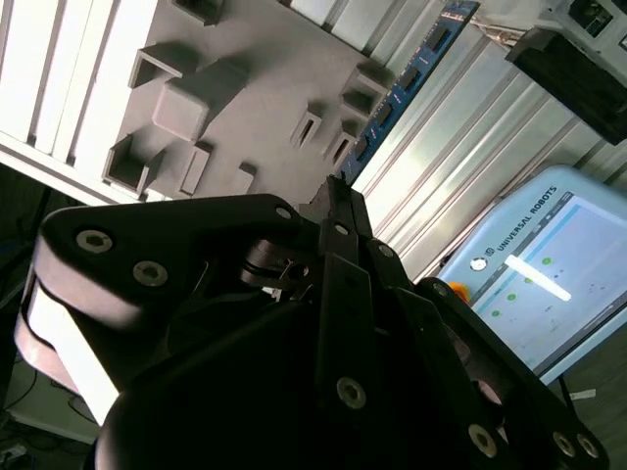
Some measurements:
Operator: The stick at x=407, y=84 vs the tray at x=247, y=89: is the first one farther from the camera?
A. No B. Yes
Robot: A. No
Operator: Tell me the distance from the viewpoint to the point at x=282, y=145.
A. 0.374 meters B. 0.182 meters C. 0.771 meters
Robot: A. 0.374 meters
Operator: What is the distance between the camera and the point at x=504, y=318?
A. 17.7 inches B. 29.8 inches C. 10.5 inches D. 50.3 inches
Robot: A. 17.7 inches
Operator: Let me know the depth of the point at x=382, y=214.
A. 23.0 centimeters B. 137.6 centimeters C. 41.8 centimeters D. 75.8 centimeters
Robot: C. 41.8 centimeters
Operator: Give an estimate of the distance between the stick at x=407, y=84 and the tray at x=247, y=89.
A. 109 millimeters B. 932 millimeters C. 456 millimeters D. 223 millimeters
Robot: D. 223 millimeters
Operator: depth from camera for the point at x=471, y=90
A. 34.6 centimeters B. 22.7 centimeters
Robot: A. 34.6 centimeters
